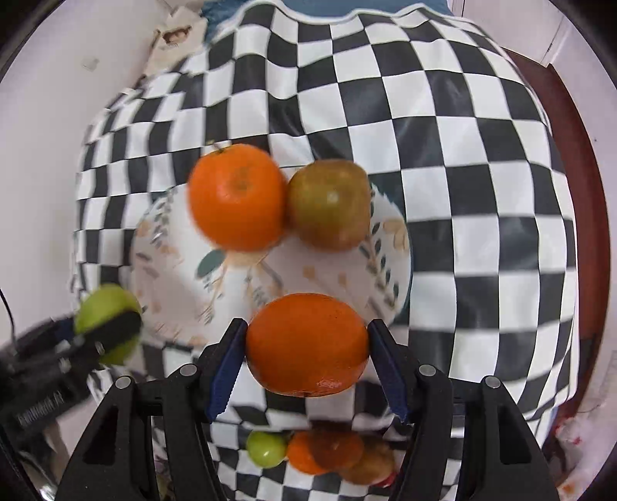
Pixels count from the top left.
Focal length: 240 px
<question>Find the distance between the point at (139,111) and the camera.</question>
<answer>7.3 in</answer>
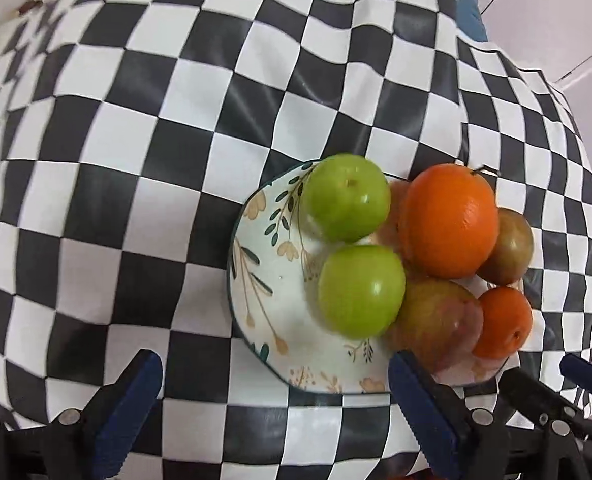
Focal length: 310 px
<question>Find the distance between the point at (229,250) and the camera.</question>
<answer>7.5 in</answer>
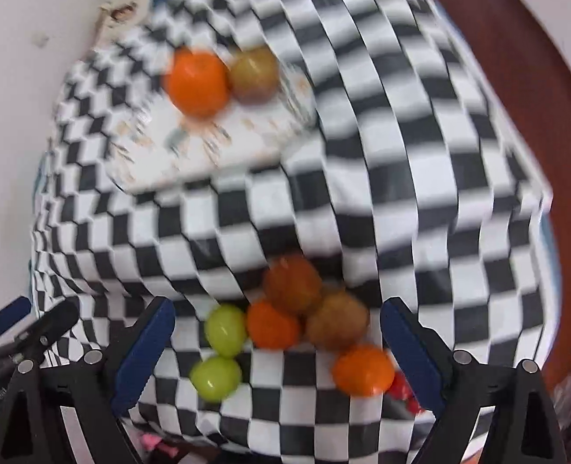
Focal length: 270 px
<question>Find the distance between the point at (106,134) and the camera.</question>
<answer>12.3 in</answer>
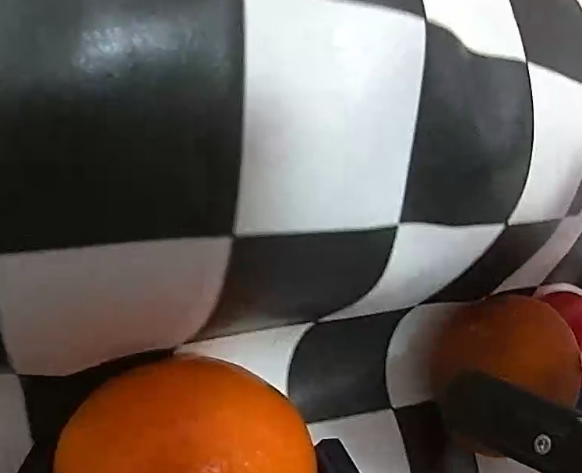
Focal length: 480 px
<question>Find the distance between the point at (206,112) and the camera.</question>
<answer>3.3 in</answer>
